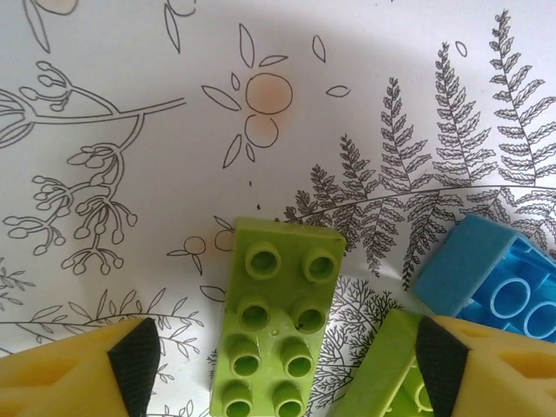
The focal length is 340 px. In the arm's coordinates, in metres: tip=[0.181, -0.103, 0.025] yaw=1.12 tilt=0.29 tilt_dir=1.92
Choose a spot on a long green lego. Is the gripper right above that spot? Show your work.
Long green lego: at (284, 264)
Spot straight below the gripper: (282, 320)
Gap right in the image ≈ 0.001 m
Gap up in the image ≈ 0.018 m
Image right, in the arm's axes = (cos(yaw), sin(yaw)) = (cos(1.12), sin(1.12)) = (0.436, 0.900)
Image up, in the arm's axes = (-sin(yaw), cos(yaw)) = (-0.900, 0.436)
Move = gap right × image right + gap up × image up = 0.001 × (0.436, 0.900) + 0.018 × (-0.900, 0.436) = (-0.016, 0.009) m
Target = tip + move = (0.181, -0.103) + (-0.016, 0.009) = (0.165, -0.094) m
Length of the move = √((-0.016)² + 0.009²) = 0.018 m
Lined up (within 0.02 m)? 0.018 < 0.02, so yes
